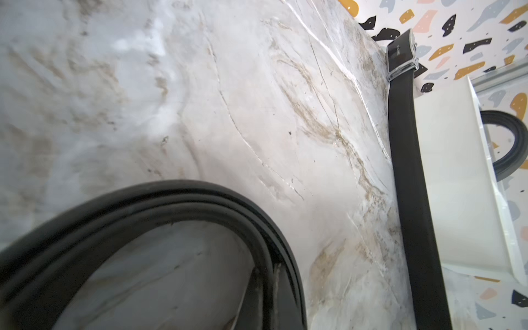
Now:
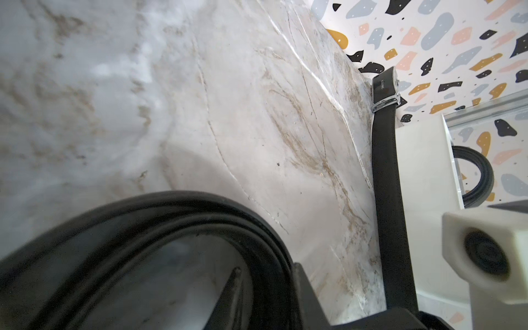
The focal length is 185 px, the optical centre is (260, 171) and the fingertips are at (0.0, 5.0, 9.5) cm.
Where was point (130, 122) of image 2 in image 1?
[149, 92]
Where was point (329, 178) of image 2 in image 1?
[343, 148]
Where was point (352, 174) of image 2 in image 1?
[367, 144]
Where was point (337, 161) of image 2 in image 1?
[351, 131]
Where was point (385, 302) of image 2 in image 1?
[407, 271]
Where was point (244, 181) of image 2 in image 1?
[257, 148]
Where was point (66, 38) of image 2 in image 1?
[89, 17]
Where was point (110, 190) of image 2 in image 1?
[138, 153]
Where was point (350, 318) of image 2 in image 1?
[370, 283]
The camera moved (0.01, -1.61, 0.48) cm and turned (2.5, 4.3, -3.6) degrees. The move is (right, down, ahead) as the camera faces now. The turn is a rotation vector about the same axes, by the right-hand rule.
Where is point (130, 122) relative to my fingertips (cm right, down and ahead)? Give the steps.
Match in image 1: (149, 92)
Lens distortion: small
With the camera's turn undone = (149, 92) rotated by (-2.5, -4.3, 3.6) degrees = (137, 90)
Shift in y = 90 − 122 = -32 px
Pixels from centre = 90 − 171 = -81 px
Depth = (focal length × move down − pixels from centre × move ahead) / shift = (185 × (-1.61) − (-81) × 0.48) / (-32) = (-297.85 − (-38.88)) / (-32) = -258.97 / (-32) = 8.1 cm
Right of the camera = (x − centre x) × depth / focal length = (130 − 260) × 8.1 / 185 = -5.7 cm
Down from the camera = (y − centre y) × depth / focal length = (122 − 171) × 8.1 / 185 = -2.1 cm
From the fingertips = (right, down, depth) − fingertips = (-5.7, -2.1, 8.1) − (0.0, 5.0, 9.5) = (-5.7, -7.1, -1.4) cm
Between the fingers? no
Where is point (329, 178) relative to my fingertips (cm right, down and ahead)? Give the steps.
Match in image 1: (343, 148)
Lens distortion: small, but non-square pixels can throw off triangulation
Depth ≈ 19.4 cm
Right of the camera = (x − centre x) × depth / focal length = (329 − 260) × 19.4 / 185 = 7.2 cm
Down from the camera = (y − centre y) × depth / focal length = (178 − 171) × 19.4 / 185 = 0.7 cm
From the fingertips = (right, down, depth) − fingertips = (7.2, 0.7, 19.4) − (0.0, 5.0, 9.5) = (7.2, -4.3, 9.9) cm
Between the fingers? no
